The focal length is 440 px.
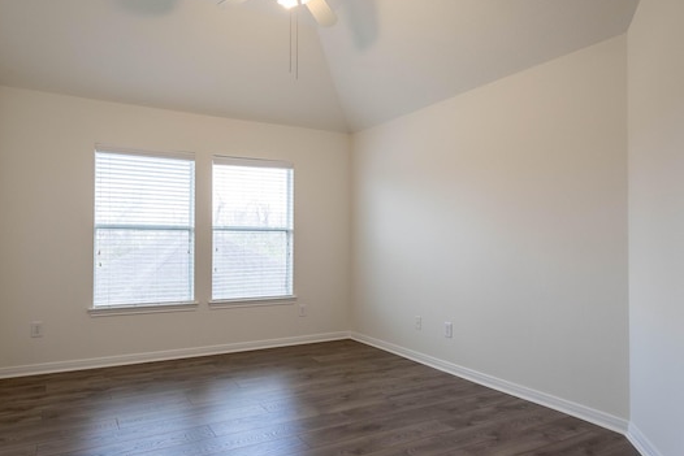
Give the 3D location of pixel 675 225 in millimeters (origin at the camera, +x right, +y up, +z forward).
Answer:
(1650, 13, 2241)

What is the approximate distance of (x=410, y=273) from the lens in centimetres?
459

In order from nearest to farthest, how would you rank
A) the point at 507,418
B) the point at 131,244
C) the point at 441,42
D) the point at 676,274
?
1. the point at 676,274
2. the point at 507,418
3. the point at 441,42
4. the point at 131,244

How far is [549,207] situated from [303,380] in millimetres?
2416

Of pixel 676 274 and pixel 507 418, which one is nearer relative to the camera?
pixel 676 274

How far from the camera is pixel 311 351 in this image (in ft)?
15.8

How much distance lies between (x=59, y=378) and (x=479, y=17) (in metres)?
4.51

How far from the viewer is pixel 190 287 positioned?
4609 mm

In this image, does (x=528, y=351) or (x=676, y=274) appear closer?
(x=676, y=274)

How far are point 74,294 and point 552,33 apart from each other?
14.8ft

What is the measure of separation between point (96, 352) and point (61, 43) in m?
2.77

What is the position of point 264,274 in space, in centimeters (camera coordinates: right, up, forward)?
(-89, -54, 506)

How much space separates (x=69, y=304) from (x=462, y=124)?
397 cm

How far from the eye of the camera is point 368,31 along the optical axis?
3.98 m

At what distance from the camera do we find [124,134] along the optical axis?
429 cm

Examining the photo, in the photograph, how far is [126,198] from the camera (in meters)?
4.31

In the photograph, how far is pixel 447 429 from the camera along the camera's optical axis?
112 inches

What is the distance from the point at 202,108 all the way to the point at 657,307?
4.19 m

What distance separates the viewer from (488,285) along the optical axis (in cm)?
375

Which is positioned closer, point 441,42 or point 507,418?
point 507,418

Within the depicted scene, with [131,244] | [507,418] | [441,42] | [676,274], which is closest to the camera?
[676,274]

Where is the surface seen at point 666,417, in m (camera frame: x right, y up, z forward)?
(1.66, -0.97, 2.32)

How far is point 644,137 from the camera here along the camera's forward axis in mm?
2598
